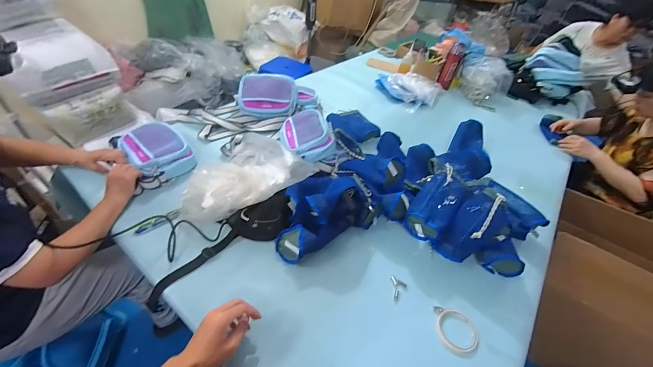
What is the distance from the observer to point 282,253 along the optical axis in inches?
27.59

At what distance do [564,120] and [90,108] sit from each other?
2.325 meters

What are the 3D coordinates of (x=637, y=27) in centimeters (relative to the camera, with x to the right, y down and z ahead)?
(187.8, -94.2, 171.0)

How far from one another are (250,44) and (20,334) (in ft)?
7.820

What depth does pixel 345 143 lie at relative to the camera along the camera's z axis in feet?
3.106

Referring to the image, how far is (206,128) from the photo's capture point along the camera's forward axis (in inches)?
39.71

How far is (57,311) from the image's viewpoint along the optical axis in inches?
27.73

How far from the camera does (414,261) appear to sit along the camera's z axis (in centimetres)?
75.9

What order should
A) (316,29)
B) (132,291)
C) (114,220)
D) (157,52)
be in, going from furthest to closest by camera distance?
(316,29), (157,52), (132,291), (114,220)

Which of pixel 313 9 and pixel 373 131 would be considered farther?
pixel 313 9

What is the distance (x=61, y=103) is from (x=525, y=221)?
194.5 centimetres

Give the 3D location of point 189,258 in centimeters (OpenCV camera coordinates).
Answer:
(-32.5, 17.9, 67.3)

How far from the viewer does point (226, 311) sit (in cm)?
50.5

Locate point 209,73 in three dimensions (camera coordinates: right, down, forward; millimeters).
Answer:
(-832, -781, 2019)

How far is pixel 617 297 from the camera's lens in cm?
110.8

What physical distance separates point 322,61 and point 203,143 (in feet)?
5.621

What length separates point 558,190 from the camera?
1.107m

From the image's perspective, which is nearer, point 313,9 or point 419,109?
point 419,109

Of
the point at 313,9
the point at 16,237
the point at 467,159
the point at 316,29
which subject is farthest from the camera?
the point at 316,29

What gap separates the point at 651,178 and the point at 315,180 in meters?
1.304

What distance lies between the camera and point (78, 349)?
101.2 centimetres

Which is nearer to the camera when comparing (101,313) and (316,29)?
(101,313)

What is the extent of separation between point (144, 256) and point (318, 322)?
42.8cm
